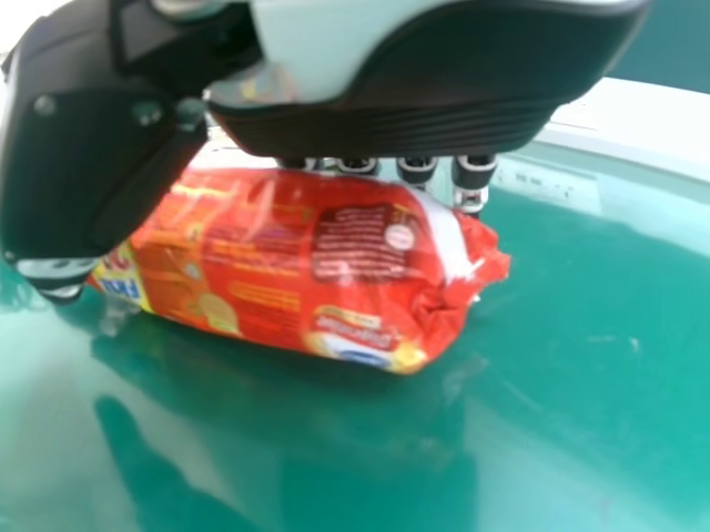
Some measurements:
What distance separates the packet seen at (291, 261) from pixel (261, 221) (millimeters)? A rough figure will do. 17 mm
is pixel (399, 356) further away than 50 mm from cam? yes
